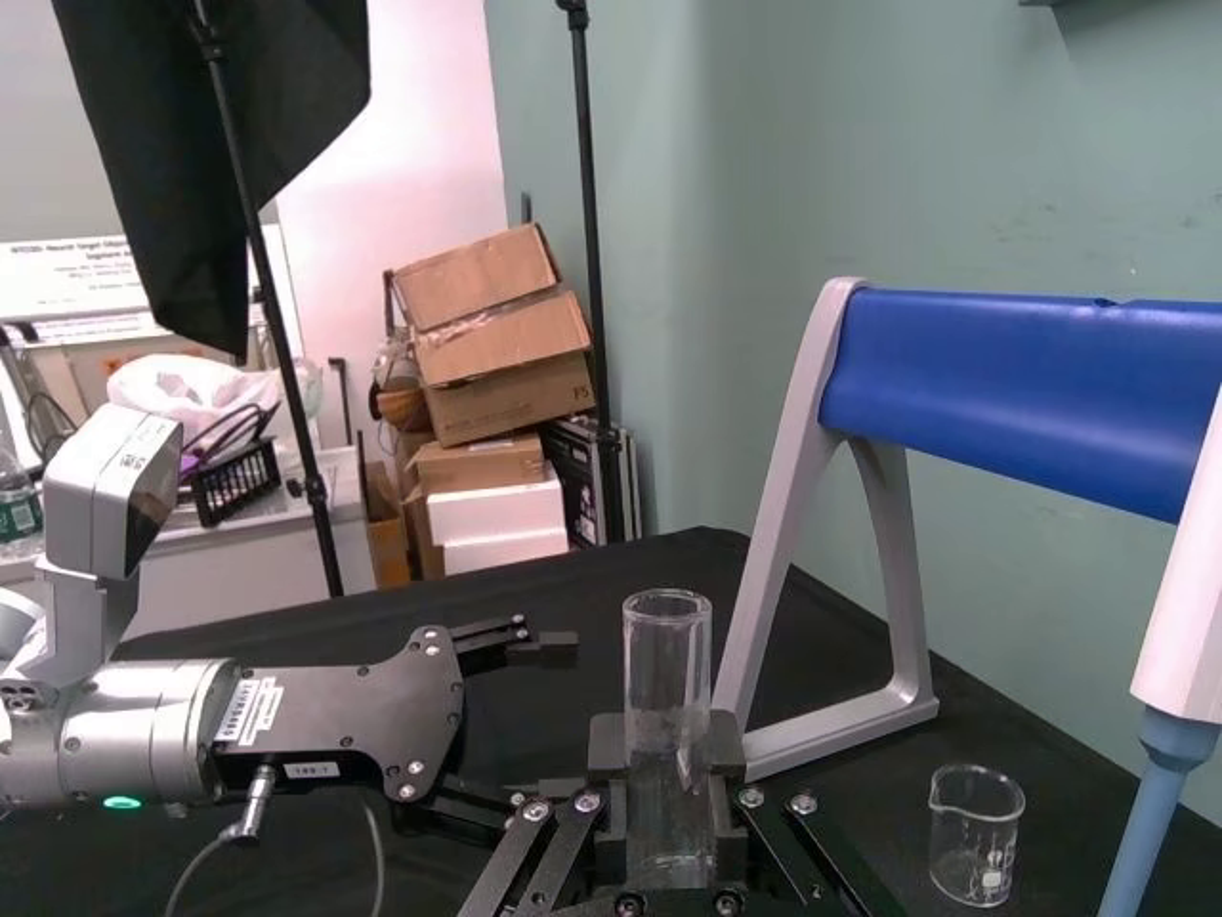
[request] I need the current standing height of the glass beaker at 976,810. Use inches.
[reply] Roughly 1.9 inches
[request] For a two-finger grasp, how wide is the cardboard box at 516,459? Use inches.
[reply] Roughly 4.4 inches
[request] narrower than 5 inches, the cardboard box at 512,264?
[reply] Nope
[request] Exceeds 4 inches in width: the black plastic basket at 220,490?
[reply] Nope
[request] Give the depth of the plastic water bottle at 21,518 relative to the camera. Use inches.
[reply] Roughly 43.0 inches
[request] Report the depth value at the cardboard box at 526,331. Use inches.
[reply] Roughly 69.7 inches
